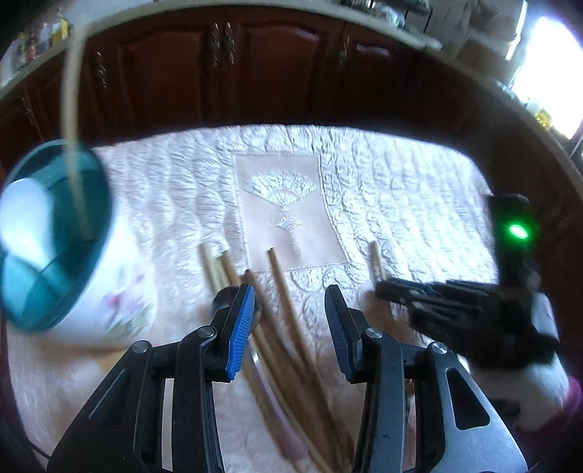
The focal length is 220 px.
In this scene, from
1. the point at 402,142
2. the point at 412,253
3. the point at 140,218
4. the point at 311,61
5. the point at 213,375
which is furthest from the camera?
the point at 311,61

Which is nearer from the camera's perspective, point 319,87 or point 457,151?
point 457,151

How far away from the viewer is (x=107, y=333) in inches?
3.85

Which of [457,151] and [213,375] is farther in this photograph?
[457,151]

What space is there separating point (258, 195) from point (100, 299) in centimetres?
18.3

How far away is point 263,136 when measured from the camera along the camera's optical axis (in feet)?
0.78

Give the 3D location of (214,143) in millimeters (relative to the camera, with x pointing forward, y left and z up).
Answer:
(223, 81, 104)

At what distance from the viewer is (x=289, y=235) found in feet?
0.74

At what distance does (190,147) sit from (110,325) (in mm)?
194

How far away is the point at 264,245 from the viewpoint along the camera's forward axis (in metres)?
0.22

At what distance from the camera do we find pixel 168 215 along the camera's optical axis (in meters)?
0.21

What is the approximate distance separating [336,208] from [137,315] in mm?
223

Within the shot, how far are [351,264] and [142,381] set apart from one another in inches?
8.10

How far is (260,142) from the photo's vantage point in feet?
0.78

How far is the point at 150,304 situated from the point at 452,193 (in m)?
0.44

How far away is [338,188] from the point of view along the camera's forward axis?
0.844ft

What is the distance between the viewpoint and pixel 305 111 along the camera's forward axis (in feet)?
2.57

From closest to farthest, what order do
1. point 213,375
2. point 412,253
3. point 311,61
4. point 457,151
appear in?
point 213,375
point 412,253
point 457,151
point 311,61

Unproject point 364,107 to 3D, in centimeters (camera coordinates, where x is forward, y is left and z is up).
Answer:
(81.5, -33.0, 56.4)

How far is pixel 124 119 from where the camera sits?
56.2 cm

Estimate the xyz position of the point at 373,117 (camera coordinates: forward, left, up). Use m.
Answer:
(0.864, -0.389, 0.551)

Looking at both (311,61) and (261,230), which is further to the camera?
(311,61)

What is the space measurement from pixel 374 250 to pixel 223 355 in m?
0.21
